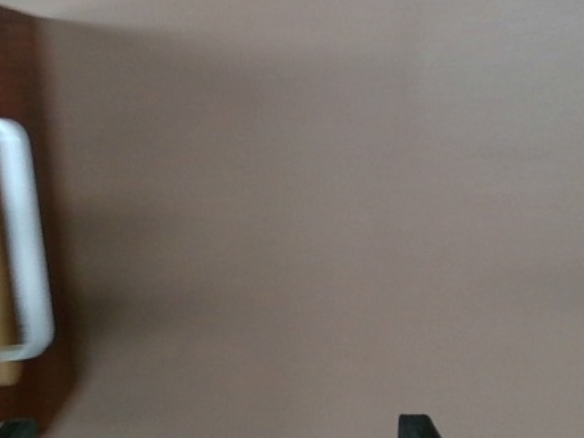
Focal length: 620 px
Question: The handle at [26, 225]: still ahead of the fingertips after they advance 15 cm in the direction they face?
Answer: yes

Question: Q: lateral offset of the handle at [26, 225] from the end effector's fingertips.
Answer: 16.5 cm to the left

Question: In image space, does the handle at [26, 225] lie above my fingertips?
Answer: yes

